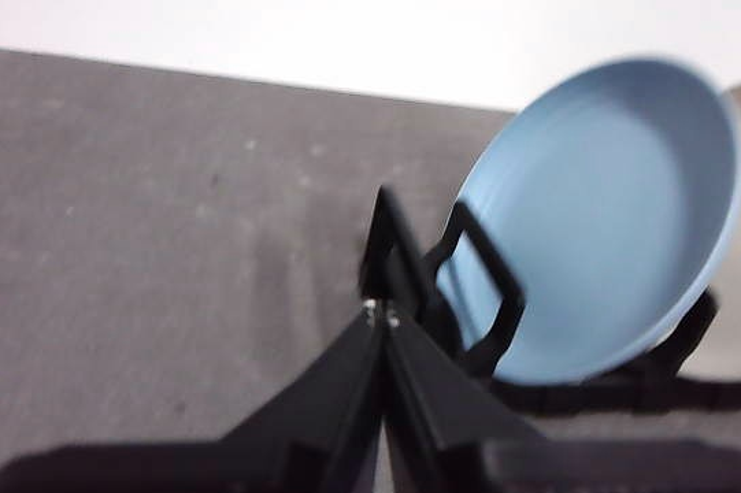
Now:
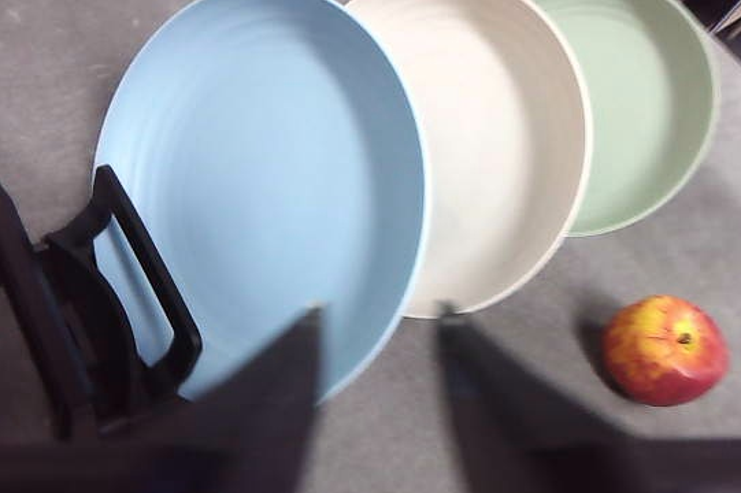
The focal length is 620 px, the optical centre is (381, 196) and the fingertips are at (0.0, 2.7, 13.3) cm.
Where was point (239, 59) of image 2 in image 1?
[572, 132]
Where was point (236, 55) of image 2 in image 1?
[570, 130]
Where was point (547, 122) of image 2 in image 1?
out of view
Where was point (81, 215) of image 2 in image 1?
[434, 249]
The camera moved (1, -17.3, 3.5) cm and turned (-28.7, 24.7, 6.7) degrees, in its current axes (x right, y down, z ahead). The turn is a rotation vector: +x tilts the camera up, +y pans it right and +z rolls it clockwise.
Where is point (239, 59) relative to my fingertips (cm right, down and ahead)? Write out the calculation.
Match in image 1: (572, 132)
Lens distortion: small
With the camera's turn undone = (572, 132) rotated by (28.7, -24.7, -6.7) degrees = (272, -236)
Shift in y = -236 - 59 = -295 px
Pixels from centre = -236 - 196 = -432 px
Depth = (focal length × move down - pixels from centre × move ahead) / shift = (620 × (-17.3) - (-432) × 3.5) / (-295) = (-10726 - (-1512)) / (-295) = -9214 / (-295) = 31.2 cm
Right of the camera = (x - centre x) × depth / focal length = (239 - 381) × 31.2 / 620 = -7.1 cm
Down from the camera = (y - centre y) × depth / focal length = (59 - 196) × 31.2 / 620 = -6.9 cm
Offset = (right, down, depth) - fingertips = (-7.1, -6.9, 31.2) - (0.0, 2.7, 13.3) = (-7.1, -9.6, 17.9) cm
Would closing now pinch that exact spot? no
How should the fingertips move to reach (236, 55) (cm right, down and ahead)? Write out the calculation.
Match in image 1: (570, 130)
Lens distortion: small
With the camera's turn undone = (570, 130) rotated by (28.7, -24.7, -6.7) degrees = (270, -239)
Shift in y = -239 - 55 = -294 px
Pixels from centre = -239 - 196 = -435 px
Depth = (focal length × move down - pixels from centre × move ahead) / shift = (620 × (-17.3) - (-435) × 3.5) / (-294) = (-10726 - (-1522.5)) / (-294) = -9203.5 / (-294) = 31.3 cm
Right of the camera = (x - centre x) × depth / focal length = (236 - 381) × 31.3 / 620 = -7.3 cm
Down from the camera = (y - centre y) × depth / focal length = (55 - 196) × 31.3 / 620 = -7.1 cm
Offset = (right, down, depth) - fingertips = (-7.3, -7.1, 31.3) - (0.0, 2.7, 13.3) = (-7.3, -9.8, 18.0) cm
Would closing now pinch that exact spot? no
